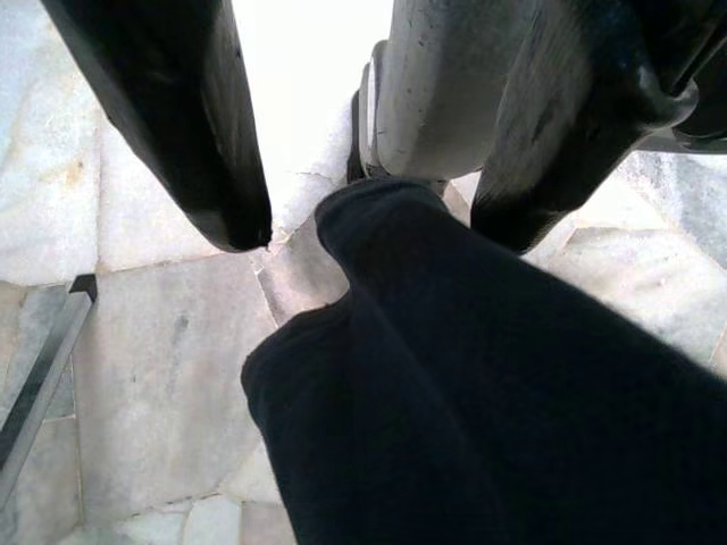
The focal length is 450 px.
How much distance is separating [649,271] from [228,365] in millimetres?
625

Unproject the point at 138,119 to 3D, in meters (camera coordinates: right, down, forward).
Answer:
(-0.030, -0.020, 0.060)

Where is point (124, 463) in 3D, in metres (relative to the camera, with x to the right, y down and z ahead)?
(-0.304, 0.243, 0.579)

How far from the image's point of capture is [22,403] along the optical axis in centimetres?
39.2

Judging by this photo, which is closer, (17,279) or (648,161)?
(17,279)

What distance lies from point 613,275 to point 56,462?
79.8 centimetres

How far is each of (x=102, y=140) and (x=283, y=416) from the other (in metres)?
0.608

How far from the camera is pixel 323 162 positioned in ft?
2.006

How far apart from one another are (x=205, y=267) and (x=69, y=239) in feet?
0.547

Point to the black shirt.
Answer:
(477,397)

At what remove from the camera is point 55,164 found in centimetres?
56.8

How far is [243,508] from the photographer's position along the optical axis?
1.965 feet

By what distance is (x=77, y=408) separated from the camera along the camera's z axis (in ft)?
1.865

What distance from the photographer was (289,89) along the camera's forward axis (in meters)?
0.604

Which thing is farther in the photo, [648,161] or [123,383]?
[648,161]

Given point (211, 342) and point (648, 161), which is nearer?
point (211, 342)

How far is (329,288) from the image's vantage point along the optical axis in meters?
0.615

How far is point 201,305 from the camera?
588mm
